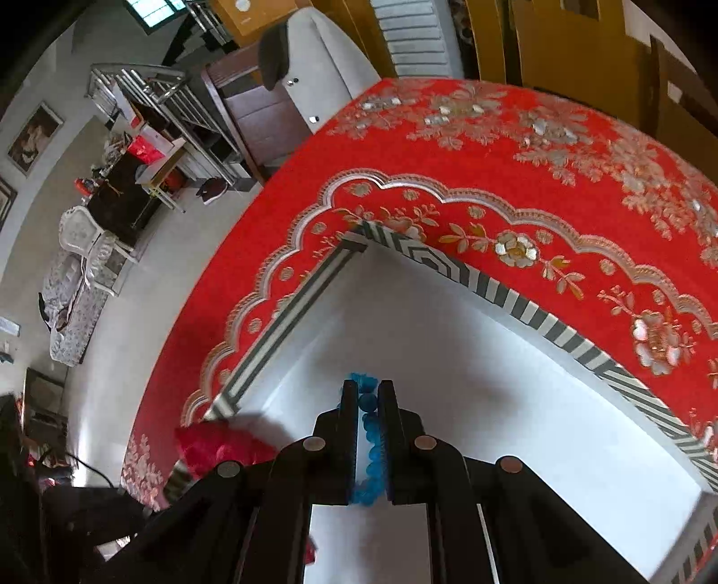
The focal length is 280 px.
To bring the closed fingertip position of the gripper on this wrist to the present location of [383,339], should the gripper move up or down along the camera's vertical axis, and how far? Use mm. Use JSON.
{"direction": "up", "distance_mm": 25}

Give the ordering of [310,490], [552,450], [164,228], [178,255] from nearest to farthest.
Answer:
[310,490] → [552,450] → [178,255] → [164,228]

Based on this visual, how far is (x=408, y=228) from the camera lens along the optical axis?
0.181 meters

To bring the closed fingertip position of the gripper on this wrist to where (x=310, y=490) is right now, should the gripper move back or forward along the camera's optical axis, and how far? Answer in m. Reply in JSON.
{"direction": "back", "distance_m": 0.062}

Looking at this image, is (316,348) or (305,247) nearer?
(316,348)

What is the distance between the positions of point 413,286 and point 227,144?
7.078 feet

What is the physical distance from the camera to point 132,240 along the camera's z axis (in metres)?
2.119

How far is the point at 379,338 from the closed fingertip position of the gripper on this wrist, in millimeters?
37

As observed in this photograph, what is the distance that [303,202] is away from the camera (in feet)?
0.745

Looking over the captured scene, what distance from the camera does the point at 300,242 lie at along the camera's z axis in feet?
0.683

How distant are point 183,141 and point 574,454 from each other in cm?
249.4

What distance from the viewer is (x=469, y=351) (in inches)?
5.32

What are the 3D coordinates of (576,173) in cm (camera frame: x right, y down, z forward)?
(17.9, -12.1, 15.4)

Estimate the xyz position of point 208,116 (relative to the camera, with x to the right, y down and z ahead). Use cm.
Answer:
(-104.8, -138.2, 128.8)

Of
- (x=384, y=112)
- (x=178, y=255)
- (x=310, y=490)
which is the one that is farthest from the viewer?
(x=178, y=255)

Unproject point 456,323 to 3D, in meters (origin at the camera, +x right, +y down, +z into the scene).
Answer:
(0.050, 0.003, 0.142)

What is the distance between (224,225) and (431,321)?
1.826 meters

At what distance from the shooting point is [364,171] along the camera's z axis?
0.718 feet

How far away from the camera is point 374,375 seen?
148mm

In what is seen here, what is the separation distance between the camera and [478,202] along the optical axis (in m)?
0.171

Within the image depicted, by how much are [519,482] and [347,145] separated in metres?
0.297

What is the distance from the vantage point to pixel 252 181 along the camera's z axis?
166.7 cm

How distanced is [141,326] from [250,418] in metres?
2.090

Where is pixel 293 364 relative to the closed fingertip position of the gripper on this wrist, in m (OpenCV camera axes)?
(-0.043, -0.009, 0.036)

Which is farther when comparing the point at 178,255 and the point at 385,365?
the point at 178,255

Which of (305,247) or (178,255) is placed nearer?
(305,247)

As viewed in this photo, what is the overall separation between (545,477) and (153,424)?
308mm
